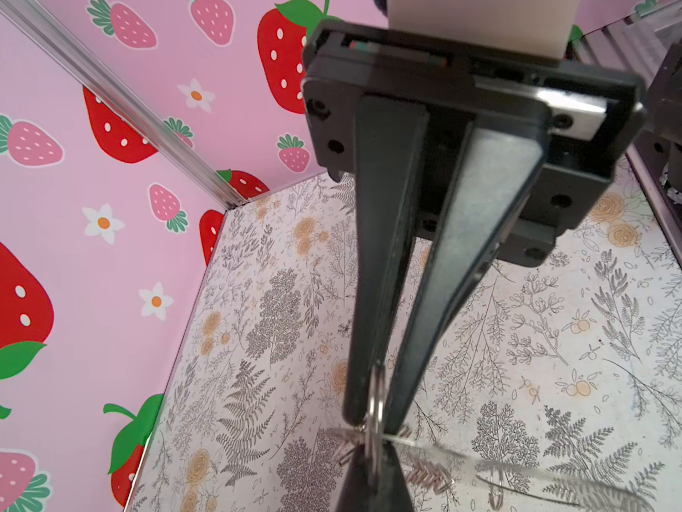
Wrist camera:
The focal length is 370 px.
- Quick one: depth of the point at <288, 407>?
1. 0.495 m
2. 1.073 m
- 1. 0.495 m
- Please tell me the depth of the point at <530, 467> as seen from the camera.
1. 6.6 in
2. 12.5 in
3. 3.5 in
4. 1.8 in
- 2. 12.5 in
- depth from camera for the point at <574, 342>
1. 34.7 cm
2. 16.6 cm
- 1. 34.7 cm
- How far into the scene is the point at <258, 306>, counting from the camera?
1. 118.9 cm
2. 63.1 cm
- 2. 63.1 cm
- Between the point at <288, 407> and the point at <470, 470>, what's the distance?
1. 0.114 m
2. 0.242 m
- 2. 0.242 m
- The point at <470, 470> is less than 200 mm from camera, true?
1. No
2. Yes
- 1. No
